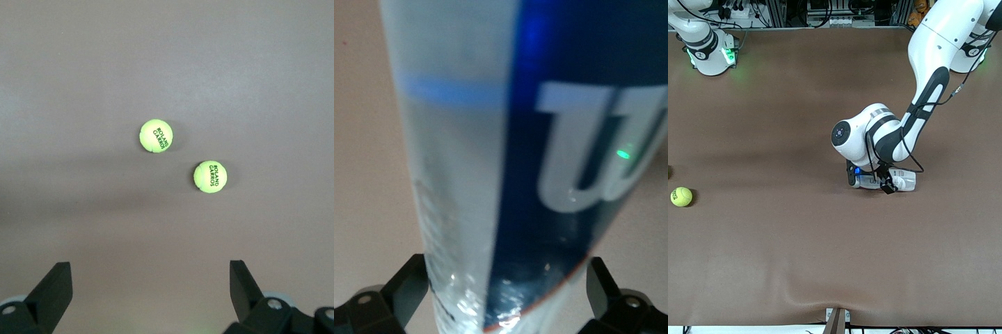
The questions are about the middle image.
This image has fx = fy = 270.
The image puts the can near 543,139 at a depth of 11.6 cm.
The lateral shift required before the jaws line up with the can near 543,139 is 1.8 cm to the right.
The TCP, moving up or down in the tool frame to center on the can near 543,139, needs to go 7.9 cm up.
